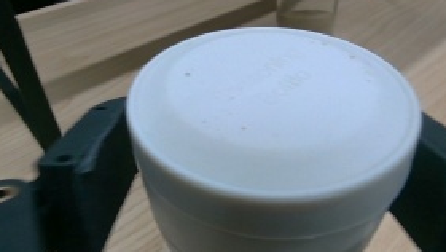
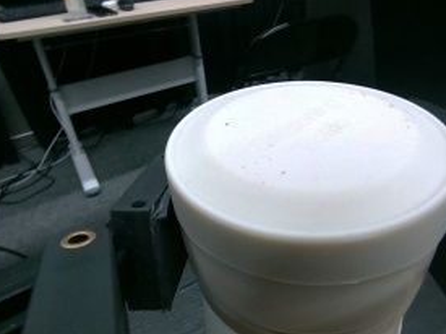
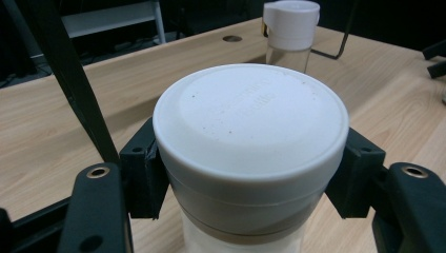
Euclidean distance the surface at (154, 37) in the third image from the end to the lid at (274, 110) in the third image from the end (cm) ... 38.1
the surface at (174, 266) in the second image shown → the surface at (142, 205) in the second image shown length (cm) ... 1.8
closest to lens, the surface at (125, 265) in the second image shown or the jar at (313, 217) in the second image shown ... jar at (313, 217) in the second image shown
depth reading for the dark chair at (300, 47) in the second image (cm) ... 107.7
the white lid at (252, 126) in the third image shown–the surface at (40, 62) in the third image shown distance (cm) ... 242.5
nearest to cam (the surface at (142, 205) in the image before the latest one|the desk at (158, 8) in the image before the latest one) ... surface at (142, 205) in the image before the latest one
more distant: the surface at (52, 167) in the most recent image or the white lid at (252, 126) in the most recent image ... surface at (52, 167) in the most recent image
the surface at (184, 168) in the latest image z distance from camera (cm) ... 6.3
